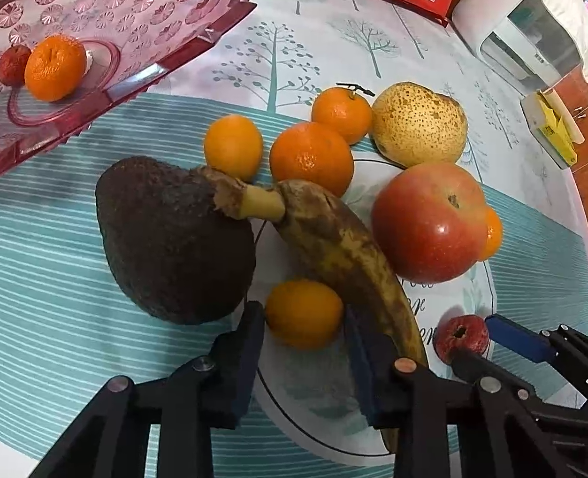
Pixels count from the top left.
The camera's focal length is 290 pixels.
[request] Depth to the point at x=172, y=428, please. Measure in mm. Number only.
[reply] 53
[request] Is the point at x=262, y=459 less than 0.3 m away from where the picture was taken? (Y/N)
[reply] Y
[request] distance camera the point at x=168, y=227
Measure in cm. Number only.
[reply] 8.2
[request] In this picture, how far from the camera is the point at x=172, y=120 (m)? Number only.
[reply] 0.155
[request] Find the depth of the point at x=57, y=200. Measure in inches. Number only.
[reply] 4.6
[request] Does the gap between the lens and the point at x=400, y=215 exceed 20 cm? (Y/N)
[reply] N
